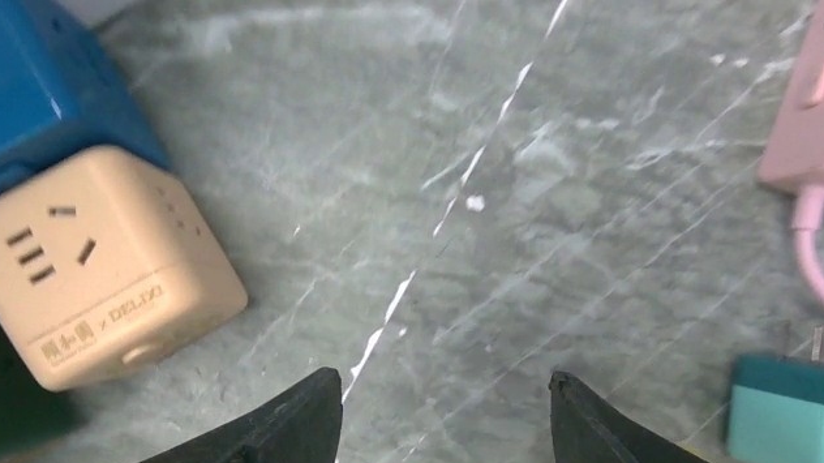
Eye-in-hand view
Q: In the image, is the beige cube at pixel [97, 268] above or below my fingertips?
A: above
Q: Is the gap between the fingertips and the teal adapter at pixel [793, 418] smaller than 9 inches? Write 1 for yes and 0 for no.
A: 1
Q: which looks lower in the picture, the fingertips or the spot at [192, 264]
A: the fingertips
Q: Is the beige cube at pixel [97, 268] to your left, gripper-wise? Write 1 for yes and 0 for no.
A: 1
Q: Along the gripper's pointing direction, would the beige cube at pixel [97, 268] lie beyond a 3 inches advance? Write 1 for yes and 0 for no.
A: 0
